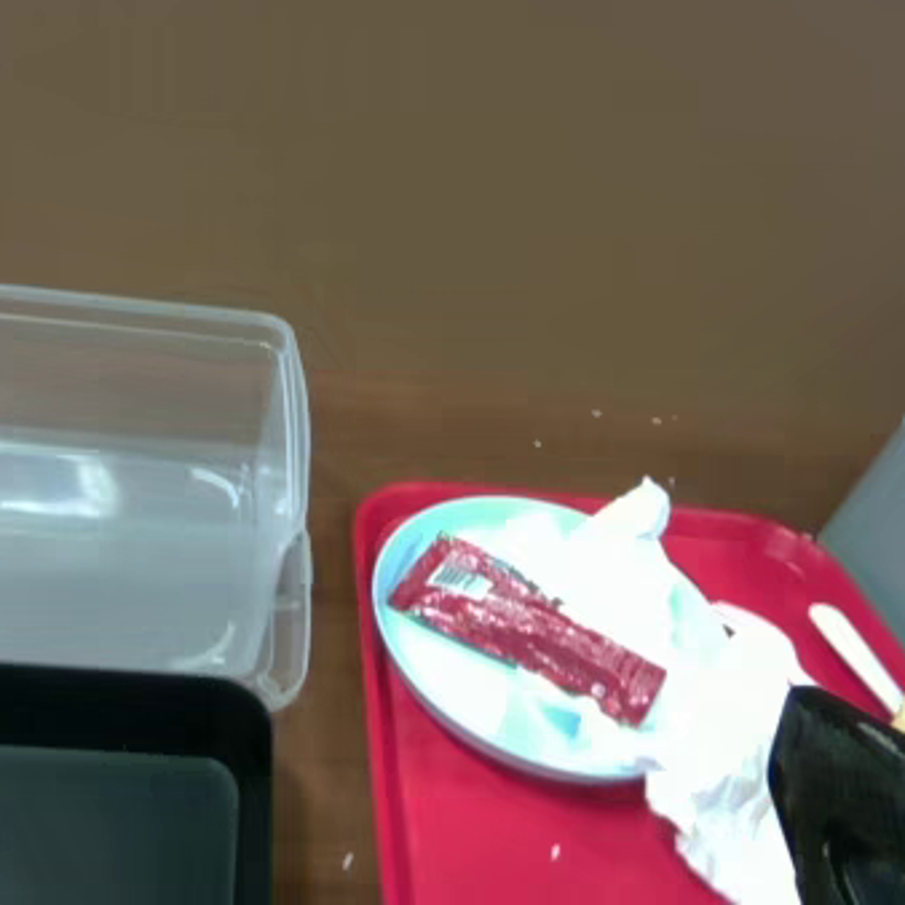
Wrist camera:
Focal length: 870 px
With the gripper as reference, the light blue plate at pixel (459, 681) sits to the right.
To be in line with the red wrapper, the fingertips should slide 0.055 m to the right.
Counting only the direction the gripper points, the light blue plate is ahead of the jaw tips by 0.247 m.
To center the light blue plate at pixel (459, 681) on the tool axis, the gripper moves 0.048 m to the right and 0.219 m down.
